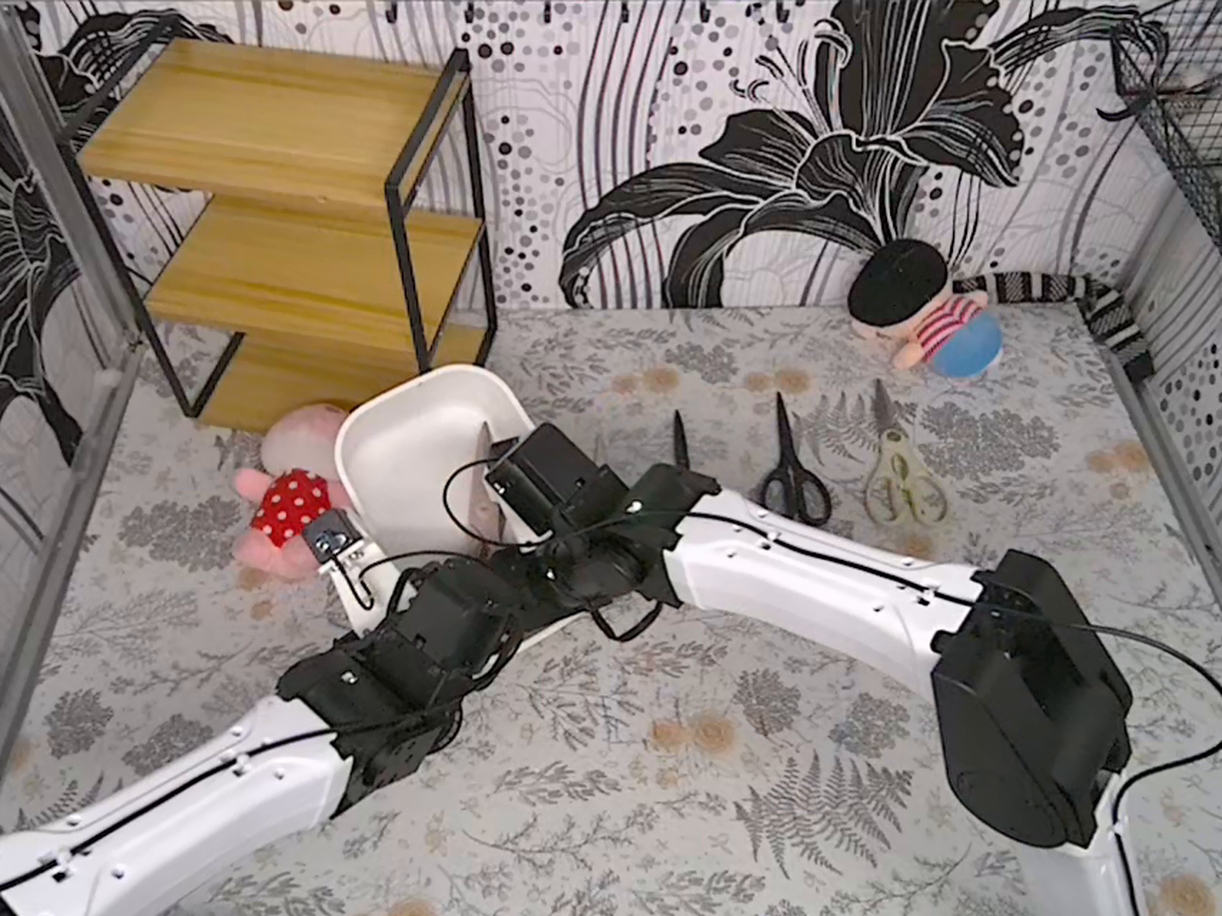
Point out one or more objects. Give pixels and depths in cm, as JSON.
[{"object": "beige handled scissors", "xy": [895, 488], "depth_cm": 106.7}, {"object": "wooden three tier shelf", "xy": [281, 232], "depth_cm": 106.8}]
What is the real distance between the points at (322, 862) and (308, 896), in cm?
2.8
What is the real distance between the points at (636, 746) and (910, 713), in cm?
24.4
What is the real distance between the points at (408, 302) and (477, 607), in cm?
35.1
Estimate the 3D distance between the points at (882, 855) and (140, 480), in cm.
79.8
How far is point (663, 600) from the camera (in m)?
0.661
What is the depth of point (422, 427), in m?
0.950
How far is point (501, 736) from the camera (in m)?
0.914
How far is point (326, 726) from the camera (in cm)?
57.7
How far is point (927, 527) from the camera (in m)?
1.042
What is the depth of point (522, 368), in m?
1.186
